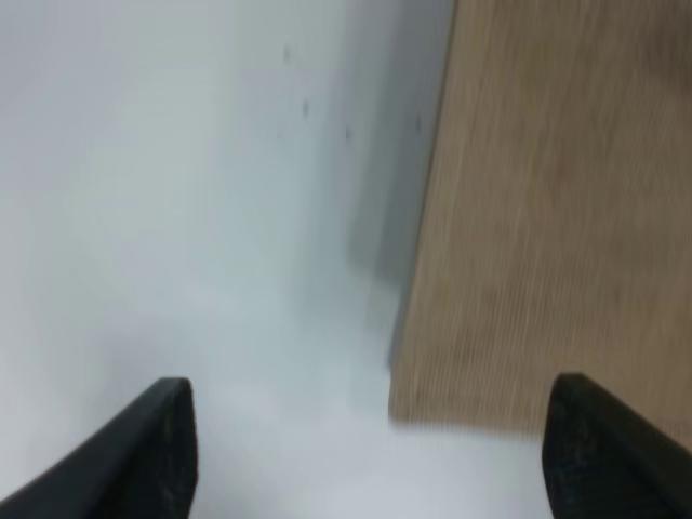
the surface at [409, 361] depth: 30.1 cm
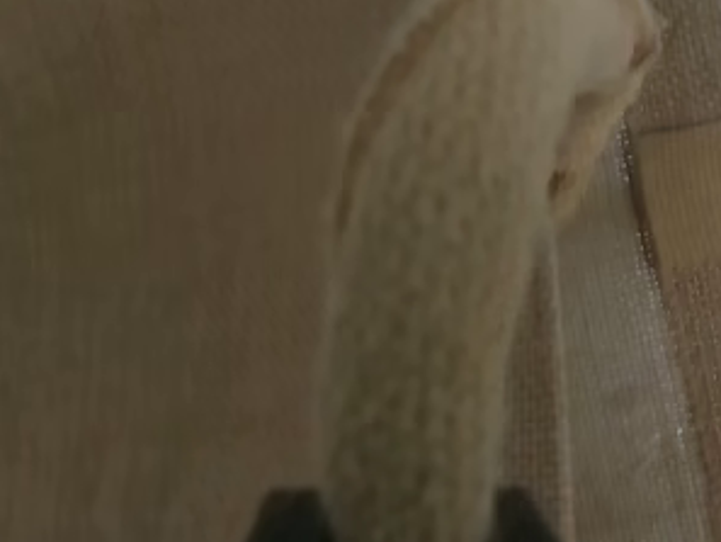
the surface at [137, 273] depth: 43.3 cm
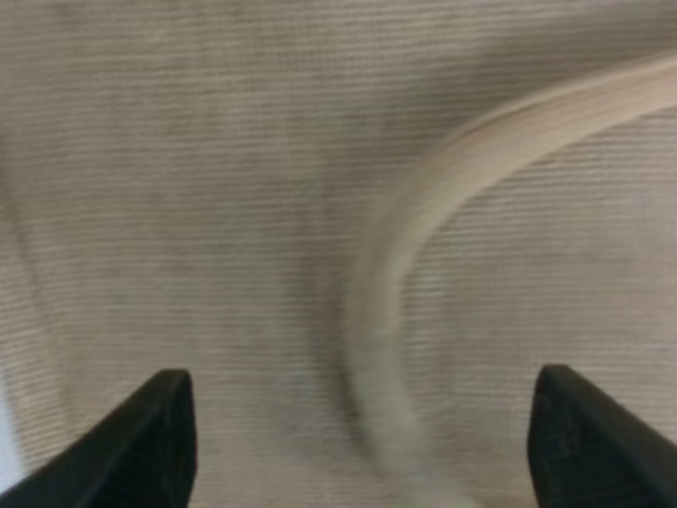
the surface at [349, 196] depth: 17.3 cm
